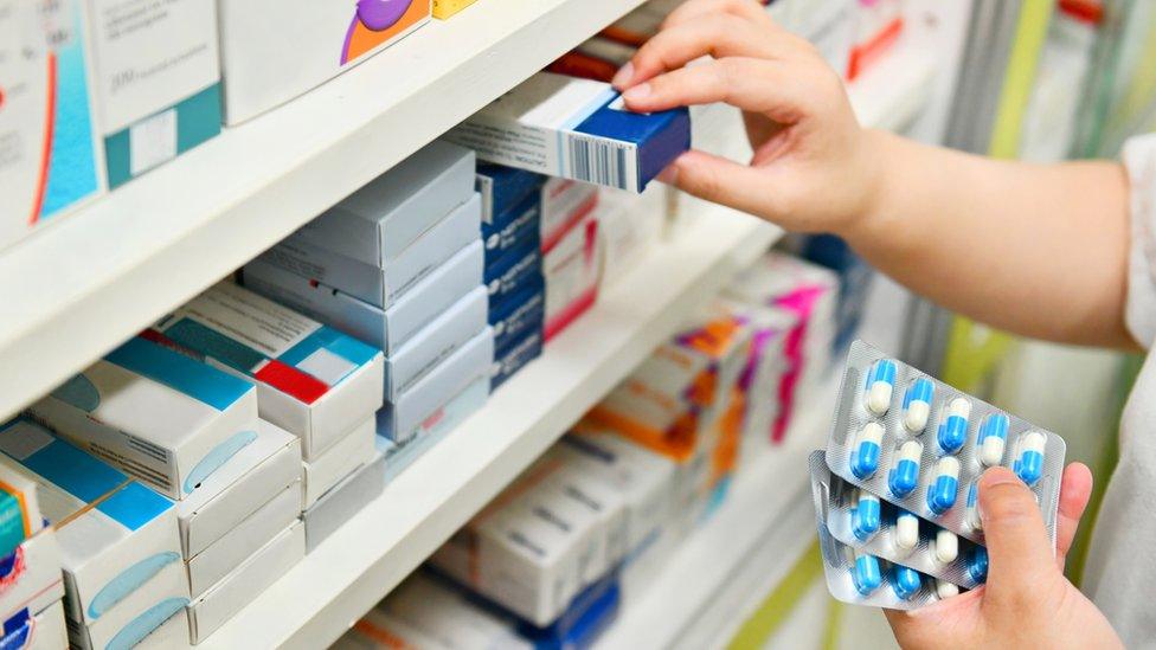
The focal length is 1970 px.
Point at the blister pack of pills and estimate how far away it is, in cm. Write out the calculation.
Position in the image: (933, 443)
Edge pixels: (836, 405), (1057, 493)
Apparent size = sqrt((1057 - 836)**2 + (493 - 405)**2) = 238 px
Actual size ~ 9.5 cm
Depth = focal length * actual size / apparent size = 1970 * 9.5 / 238 = 78.6 cm
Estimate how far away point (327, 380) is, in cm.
80.3
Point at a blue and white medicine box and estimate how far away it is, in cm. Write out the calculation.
Position in the image: (576, 134)
Edge pixels: (455, 127), (689, 146)
Apparent size = sqrt((689 - 455)**2 + (146 - 127)**2) = 235 px
Actual size ~ 10.1 cm
Depth = focal length * actual size / apparent size = 1970 * 10.1 / 235 = 84.7 cm
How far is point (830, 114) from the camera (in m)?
0.893
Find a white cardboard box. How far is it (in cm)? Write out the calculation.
Position in the image: (365, 313)
Edge pixels: (249, 287), (481, 282)
Apparent size = sqrt((481 - 249)**2 + (287 - 282)**2) = 232 px
Actual size ~ 10.0 cm
Depth = focal length * actual size / apparent size = 1970 * 10.0 / 232 = 84.9 cm
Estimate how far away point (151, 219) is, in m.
0.681
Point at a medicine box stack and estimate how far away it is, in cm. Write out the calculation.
Position in the image: (400, 287)
Edge pixels: (376, 180), (432, 439)
Apparent size = sqrt((432 - 376)**2 + (439 - 180)**2) = 265 px
Actual size ~ 11.3 cm
Depth = focal length * actual size / apparent size = 1970 * 11.3 / 265 = 84.0 cm
